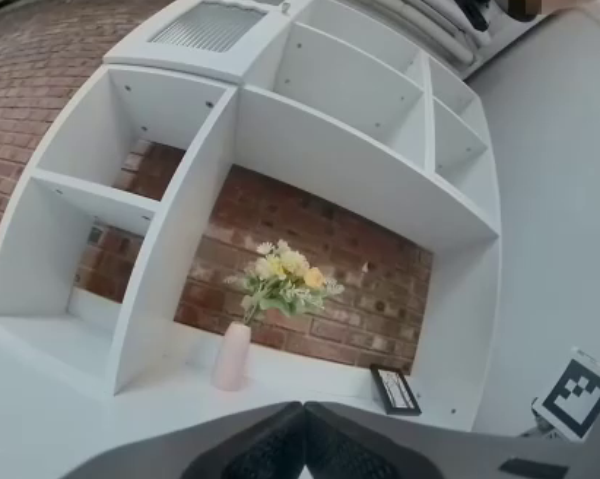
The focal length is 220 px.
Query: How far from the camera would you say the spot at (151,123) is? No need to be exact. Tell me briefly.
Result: The spot at (151,123) is at a depth of 43 centimetres.
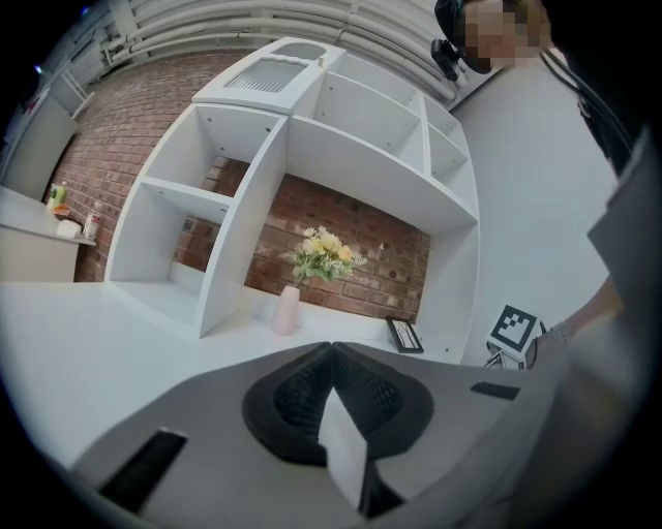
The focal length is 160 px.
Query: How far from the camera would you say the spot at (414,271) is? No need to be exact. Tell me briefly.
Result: The spot at (414,271) is at a depth of 71 centimetres.
